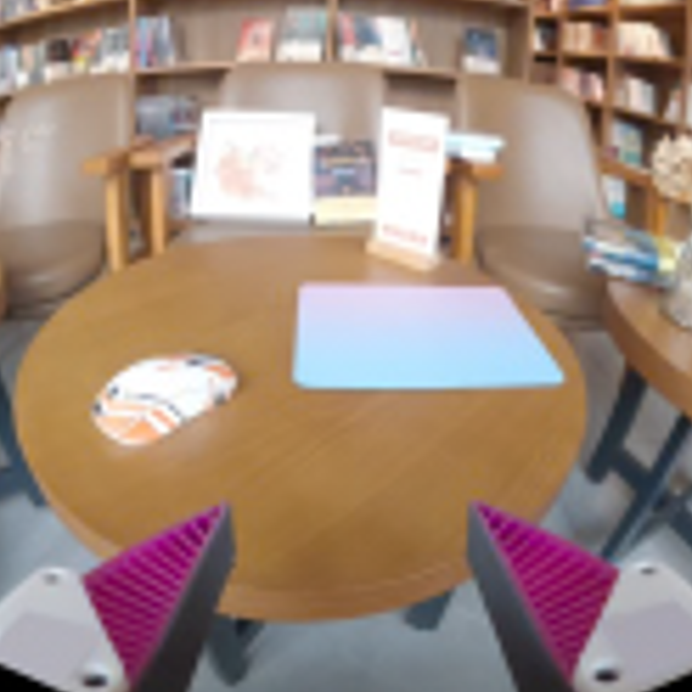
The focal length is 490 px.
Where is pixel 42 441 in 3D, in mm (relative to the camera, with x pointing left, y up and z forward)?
(253, -82, 348)

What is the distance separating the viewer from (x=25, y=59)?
1.632m

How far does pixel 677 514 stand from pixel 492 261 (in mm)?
679

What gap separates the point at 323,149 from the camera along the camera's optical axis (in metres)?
1.148

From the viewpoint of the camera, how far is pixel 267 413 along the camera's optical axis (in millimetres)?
406

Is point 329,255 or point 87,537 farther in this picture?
point 329,255

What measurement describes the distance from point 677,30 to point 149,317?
3077 millimetres

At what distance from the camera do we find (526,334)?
1.737ft

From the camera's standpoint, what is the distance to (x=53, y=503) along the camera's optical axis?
0.310m

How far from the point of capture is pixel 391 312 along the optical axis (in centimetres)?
55.8

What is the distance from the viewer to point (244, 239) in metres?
0.744

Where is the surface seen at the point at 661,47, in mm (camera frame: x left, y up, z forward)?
(-1793, 1675, 1963)

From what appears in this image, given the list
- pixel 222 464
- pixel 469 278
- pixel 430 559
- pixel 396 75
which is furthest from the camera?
pixel 396 75

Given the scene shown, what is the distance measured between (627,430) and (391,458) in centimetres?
78.8

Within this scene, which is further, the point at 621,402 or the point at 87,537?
the point at 621,402

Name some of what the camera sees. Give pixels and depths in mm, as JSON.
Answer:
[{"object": "matt pale-blue mat", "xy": [424, 340], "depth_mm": 512}]

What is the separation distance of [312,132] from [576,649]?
122.0 centimetres

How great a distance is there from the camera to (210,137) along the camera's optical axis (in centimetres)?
111.0
